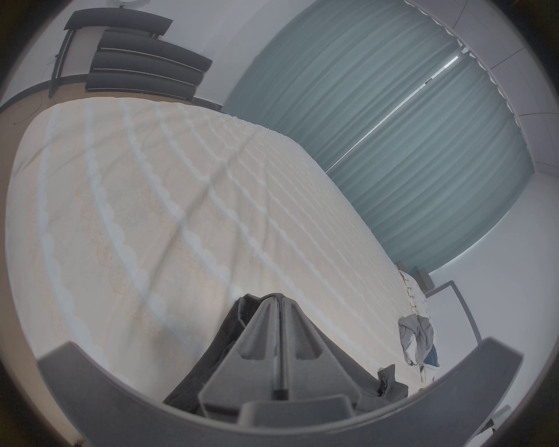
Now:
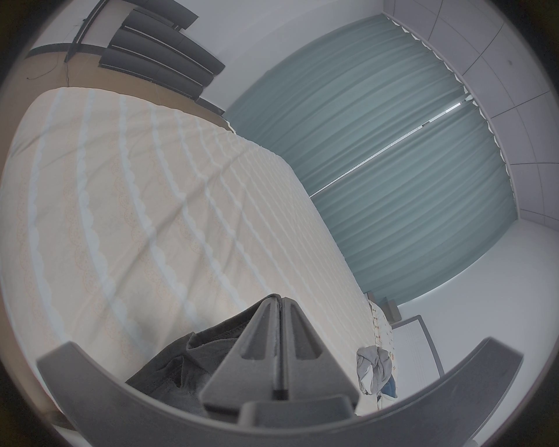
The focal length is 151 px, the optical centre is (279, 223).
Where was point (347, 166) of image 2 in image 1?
[358, 135]
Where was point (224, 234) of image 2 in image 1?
[256, 211]
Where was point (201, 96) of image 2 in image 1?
[195, 96]
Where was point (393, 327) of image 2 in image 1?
[427, 296]
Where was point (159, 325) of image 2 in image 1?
[205, 316]
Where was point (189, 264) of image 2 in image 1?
[227, 245]
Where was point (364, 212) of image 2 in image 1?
[383, 180]
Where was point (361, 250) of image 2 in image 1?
[386, 220]
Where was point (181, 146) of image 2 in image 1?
[192, 134]
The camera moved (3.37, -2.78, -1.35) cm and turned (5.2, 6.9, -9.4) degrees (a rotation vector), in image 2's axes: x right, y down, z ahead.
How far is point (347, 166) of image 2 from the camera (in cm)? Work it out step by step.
Match in image 1: (358, 135)
Lens distortion: too large to triangulate
Depth by eye ≈ 138.6 cm
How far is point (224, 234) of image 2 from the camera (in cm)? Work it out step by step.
Match in image 1: (256, 211)
Lens distortion: small
With the camera's turn undone = (256, 211) rotated by (-5.2, -6.9, 9.4) degrees = (238, 219)
Disparity in y = 219 - 234 = -15 px
Pixels from centre = 219 - 223 = -4 px
Depth = (focal length · move down - pixels from centre · move ahead) / disparity = (151 · (-2.78) - (-4) · (-1.35)) / (-15) = (-419.78 - 5.4) / (-15) = -425.18 / (-15) = 28.3 cm
